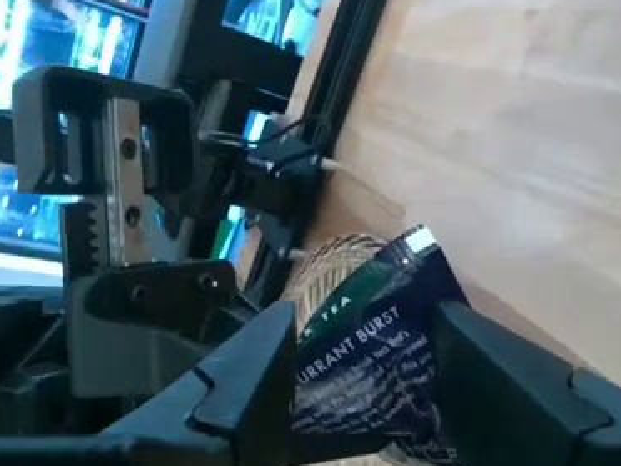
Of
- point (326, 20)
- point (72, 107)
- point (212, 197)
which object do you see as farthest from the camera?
point (326, 20)

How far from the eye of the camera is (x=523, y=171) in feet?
1.107

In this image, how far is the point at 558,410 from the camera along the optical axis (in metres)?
0.063

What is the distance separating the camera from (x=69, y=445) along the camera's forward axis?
0.117 feet

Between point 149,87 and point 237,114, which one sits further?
point 237,114

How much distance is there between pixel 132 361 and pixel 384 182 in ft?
1.220

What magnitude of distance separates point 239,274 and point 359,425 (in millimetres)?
624

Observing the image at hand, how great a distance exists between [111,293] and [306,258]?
0.457 metres

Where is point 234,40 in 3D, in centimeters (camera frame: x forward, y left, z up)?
(84.9, 11.9, 30.1)

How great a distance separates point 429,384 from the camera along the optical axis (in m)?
0.116

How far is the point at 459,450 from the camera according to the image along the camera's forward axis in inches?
3.58

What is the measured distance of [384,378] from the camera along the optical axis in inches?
4.62

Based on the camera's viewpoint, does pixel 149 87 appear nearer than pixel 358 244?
Yes

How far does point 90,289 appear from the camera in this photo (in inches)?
5.32

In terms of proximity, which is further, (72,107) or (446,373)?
(72,107)

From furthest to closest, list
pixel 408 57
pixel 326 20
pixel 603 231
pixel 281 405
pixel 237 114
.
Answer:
pixel 237 114
pixel 326 20
pixel 408 57
pixel 603 231
pixel 281 405

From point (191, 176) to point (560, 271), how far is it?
216 mm

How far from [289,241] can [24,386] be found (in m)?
0.463

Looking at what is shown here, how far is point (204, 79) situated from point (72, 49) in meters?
2.774

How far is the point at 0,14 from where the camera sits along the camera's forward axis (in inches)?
117.24

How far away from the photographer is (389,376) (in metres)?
0.117

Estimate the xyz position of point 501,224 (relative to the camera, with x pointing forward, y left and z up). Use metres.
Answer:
(0.347, -0.123, 0.005)

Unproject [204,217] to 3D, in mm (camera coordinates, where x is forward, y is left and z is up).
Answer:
(564, 109, 16)
